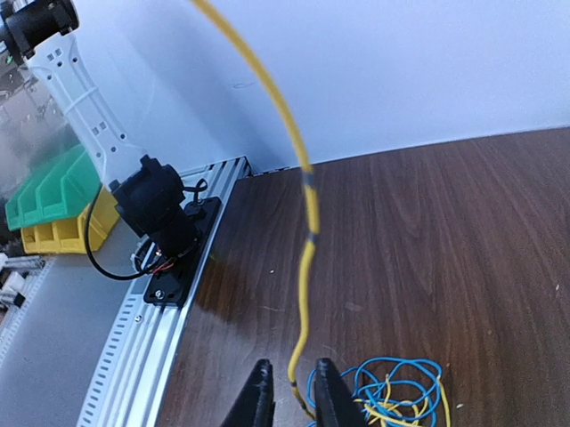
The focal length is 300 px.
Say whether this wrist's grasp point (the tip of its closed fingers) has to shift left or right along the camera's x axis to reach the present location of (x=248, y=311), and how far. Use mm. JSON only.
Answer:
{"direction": "left", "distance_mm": 46}

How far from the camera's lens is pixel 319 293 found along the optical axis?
308 mm

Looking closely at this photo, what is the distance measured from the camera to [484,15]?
0.32 meters

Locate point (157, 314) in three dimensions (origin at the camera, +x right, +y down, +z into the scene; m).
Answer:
(-0.172, 0.134, 0.352)

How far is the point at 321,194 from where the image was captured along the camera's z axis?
422 mm

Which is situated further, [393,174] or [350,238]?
[393,174]

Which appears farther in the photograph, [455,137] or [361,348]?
[455,137]

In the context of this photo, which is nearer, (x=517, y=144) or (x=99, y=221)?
(x=517, y=144)

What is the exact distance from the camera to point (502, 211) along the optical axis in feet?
0.97

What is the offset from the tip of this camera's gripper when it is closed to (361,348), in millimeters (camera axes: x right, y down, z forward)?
(63, 69, 158)

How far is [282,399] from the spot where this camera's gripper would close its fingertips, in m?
0.18

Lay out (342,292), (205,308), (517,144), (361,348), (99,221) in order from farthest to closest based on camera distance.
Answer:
1. (99,221)
2. (517,144)
3. (205,308)
4. (342,292)
5. (361,348)

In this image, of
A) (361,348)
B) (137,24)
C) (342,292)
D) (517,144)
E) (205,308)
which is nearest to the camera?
(361,348)

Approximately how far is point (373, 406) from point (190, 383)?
0.608ft

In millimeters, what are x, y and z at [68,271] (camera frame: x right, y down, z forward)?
(-452, 123, 495)

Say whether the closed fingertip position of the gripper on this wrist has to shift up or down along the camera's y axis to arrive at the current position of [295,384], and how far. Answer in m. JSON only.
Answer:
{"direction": "down", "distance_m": 0.101}

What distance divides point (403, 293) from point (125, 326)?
35.2 cm

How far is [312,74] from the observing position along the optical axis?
438 millimetres

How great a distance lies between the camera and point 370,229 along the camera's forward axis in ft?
1.15

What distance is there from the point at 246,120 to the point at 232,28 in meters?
0.17

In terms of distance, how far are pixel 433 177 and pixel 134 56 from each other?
526 millimetres

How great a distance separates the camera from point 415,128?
1.538 ft

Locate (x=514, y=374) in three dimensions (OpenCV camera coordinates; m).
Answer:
(0.188, 0.136, 0.177)

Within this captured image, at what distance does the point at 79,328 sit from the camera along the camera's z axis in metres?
0.37

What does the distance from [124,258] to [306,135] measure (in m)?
0.38

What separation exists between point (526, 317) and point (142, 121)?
2.196ft

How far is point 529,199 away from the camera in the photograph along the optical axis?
0.29 meters
